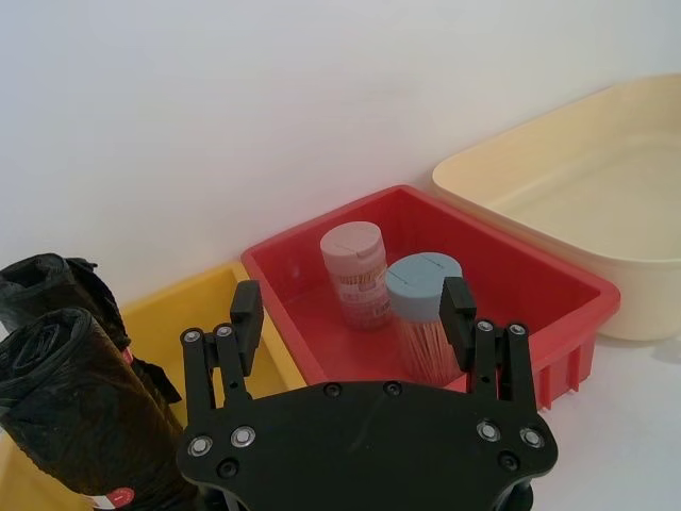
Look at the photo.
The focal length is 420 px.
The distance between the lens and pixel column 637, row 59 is 548 mm.
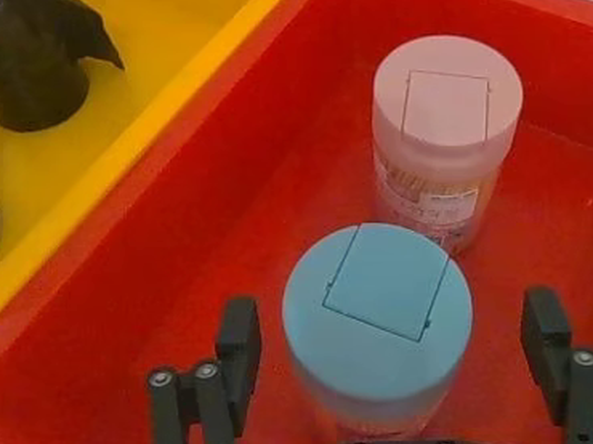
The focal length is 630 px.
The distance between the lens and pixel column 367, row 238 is 174 mm.
